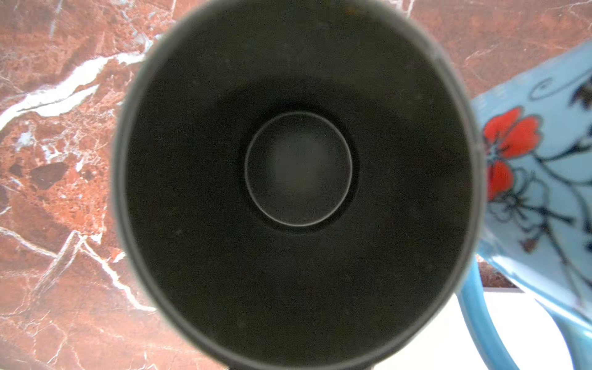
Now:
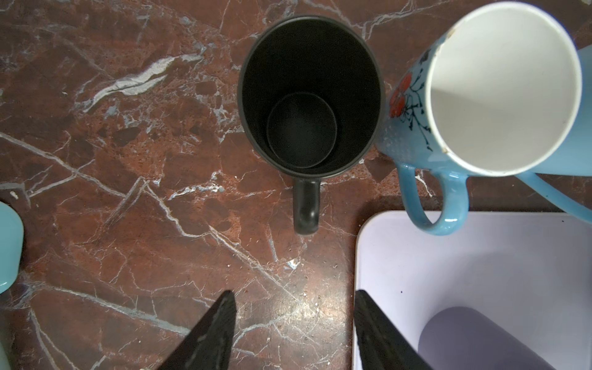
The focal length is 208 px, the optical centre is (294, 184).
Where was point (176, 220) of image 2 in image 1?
[126, 288]
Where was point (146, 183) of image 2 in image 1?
[83, 239]
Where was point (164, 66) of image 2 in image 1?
[93, 71]
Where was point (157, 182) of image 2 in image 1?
[97, 238]
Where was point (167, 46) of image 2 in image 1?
[95, 40]
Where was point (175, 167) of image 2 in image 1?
hidden
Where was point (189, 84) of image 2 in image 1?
hidden
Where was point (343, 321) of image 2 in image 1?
out of view
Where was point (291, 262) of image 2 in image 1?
hidden
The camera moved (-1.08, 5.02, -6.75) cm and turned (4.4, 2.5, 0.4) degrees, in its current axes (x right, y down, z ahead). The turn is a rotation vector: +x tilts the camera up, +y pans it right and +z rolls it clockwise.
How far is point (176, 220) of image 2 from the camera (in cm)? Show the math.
In image 1: (126, 288)
Lens distortion: small
Corrected for the turn = (126, 288) rotated by (-4.4, -2.5, -0.4) degrees = (103, 315)
Shift in y = 315 - 220 = 95 px
Pixels from centre = 315 - 184 = 131 px
Depth = (focal length · move down - pixels from centre · move ahead) / shift = (208 · 5.02 - 131 · (-6.75)) / 95 = (1044.16 - (-884.25)) / 95 = 1928.41 / 95 = 20.3 cm
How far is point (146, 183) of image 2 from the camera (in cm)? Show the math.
In image 1: (83, 239)
Lens distortion: small
Corrected for the turn = (83, 239) rotated by (-4.4, -2.5, -0.4) degrees = (59, 261)
Shift in x = 59 - 146 = -87 px
Pixels from centre = 59 - 294 = -235 px
Depth = (focal length · move right - pixels from centre · move ahead) / shift = (208 · (-1.08) - (-235) · (-6.75)) / (-87) = (-224.64 - 1586.25) / (-87) = -1810.89 / (-87) = 20.8 cm
